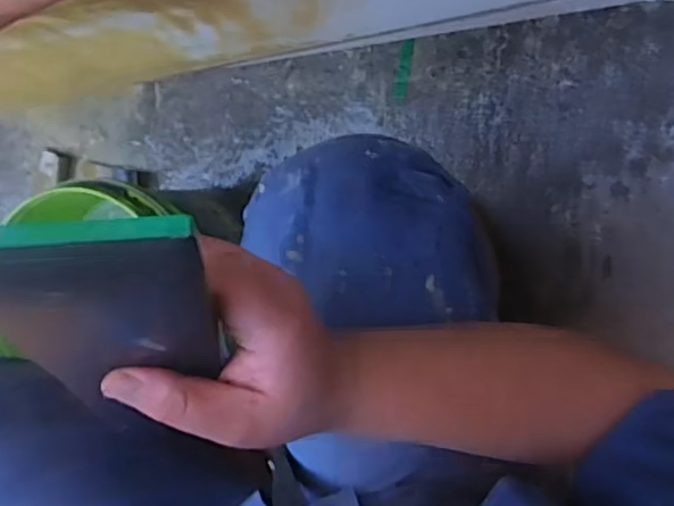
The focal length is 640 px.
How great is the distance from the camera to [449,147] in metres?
0.841

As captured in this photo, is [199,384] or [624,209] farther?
[624,209]

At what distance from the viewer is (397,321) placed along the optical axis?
0.422 m

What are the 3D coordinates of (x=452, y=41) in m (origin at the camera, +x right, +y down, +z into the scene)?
(0.149, -0.272, 0.804)

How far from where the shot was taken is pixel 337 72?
2.837 feet

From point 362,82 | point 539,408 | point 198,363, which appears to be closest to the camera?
point 198,363

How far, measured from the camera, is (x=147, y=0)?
1.470 feet

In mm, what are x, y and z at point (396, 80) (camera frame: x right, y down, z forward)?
(79, -229, 841)

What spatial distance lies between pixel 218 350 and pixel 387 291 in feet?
0.488

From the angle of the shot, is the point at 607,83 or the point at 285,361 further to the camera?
the point at 607,83

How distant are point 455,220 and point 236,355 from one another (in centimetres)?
21.2

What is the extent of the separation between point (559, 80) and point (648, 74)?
0.350ft

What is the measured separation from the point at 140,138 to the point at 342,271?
2.231 feet

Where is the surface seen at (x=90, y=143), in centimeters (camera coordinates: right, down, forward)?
(-36.6, -16.6, 102.8)

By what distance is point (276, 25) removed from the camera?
0.480 metres

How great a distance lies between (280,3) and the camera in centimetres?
45.2

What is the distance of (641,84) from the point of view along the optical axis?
740 millimetres

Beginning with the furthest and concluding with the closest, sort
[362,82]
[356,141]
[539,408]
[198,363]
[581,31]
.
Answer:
[362,82]
[581,31]
[356,141]
[539,408]
[198,363]

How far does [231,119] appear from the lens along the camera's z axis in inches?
36.72

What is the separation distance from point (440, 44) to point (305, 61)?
0.607 feet

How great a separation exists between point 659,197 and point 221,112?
24.09 inches

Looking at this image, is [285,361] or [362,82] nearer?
[285,361]

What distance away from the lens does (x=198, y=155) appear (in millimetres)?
963
